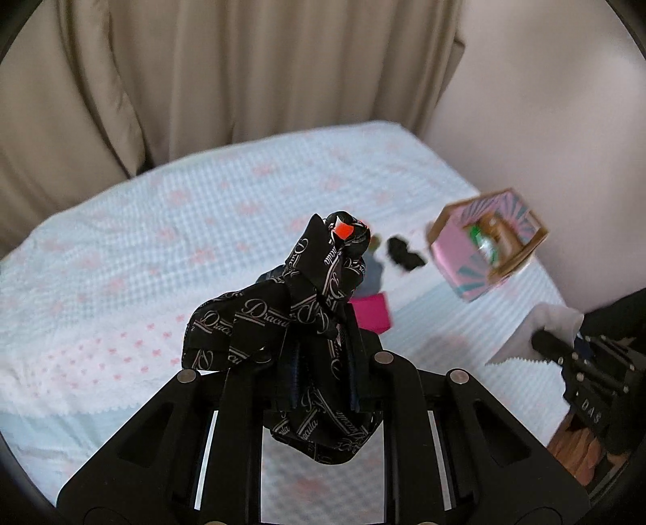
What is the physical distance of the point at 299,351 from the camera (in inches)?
3.33

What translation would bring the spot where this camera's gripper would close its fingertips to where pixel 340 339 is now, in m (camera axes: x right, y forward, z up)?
(0.007, -0.036, 0.000)

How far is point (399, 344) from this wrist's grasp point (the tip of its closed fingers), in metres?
0.32

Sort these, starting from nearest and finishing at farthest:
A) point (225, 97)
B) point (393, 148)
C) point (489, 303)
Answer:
point (489, 303)
point (225, 97)
point (393, 148)

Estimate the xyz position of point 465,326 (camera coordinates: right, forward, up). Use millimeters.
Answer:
(284, 421, -149)

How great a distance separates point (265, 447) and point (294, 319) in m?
0.33

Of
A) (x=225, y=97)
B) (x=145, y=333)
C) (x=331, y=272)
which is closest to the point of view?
(x=331, y=272)

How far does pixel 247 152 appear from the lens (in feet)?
1.97

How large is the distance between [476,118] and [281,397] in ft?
3.31

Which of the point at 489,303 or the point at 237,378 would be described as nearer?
the point at 237,378

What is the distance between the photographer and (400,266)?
489 millimetres

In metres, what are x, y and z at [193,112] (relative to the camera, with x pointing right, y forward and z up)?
(-0.339, 0.516, 0.365)

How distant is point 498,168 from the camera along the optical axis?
27.62 inches

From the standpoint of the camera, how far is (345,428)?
75 mm

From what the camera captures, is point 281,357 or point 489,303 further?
point 489,303

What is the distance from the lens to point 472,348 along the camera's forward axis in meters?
0.39

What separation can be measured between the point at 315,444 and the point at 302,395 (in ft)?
0.09

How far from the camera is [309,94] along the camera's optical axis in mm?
660

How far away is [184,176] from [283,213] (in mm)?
279

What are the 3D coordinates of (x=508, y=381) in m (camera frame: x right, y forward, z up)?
(0.381, 0.349, -0.266)

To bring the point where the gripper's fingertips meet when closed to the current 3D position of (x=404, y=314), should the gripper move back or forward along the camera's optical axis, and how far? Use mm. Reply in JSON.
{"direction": "forward", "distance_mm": 297}

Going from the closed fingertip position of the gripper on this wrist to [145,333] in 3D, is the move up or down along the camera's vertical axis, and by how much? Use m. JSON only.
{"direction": "down", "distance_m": 0.111}

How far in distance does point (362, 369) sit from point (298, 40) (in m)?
0.75

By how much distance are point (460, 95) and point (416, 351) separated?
903 mm

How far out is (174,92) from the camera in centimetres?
42.7

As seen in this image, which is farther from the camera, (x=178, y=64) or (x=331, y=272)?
(x=178, y=64)

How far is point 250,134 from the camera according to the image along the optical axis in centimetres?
69.1
